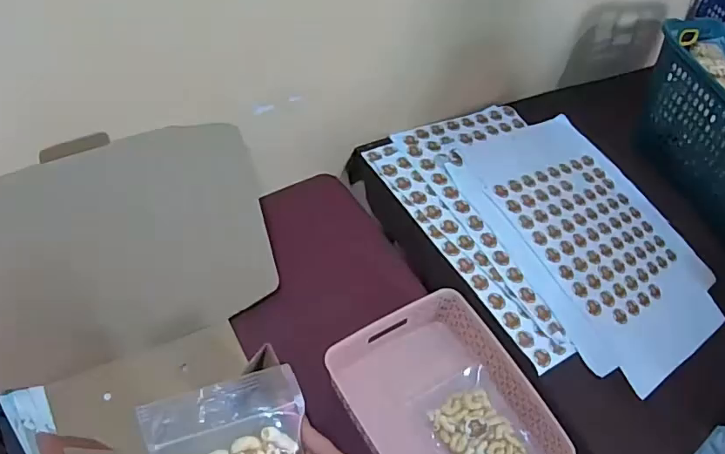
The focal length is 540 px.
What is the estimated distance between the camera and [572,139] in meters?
1.14

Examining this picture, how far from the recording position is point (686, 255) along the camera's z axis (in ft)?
3.19

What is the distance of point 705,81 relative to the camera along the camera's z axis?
35.60 inches

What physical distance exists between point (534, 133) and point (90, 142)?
88.4 cm

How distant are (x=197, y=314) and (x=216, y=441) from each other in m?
0.37

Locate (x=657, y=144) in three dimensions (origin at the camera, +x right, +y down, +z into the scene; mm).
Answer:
(686, -202, 1095)

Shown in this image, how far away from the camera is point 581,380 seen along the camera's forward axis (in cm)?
75.7

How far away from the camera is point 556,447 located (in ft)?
2.16

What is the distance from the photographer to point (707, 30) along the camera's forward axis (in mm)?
1095

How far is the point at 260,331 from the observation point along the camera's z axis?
2.544 feet

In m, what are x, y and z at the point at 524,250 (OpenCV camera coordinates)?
(0.283, 0.037, 0.902)

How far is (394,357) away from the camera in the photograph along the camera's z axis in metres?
0.82

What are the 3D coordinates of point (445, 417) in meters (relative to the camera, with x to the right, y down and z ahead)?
(0.119, 0.265, 0.710)

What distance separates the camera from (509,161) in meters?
1.04

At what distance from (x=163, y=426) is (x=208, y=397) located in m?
0.04
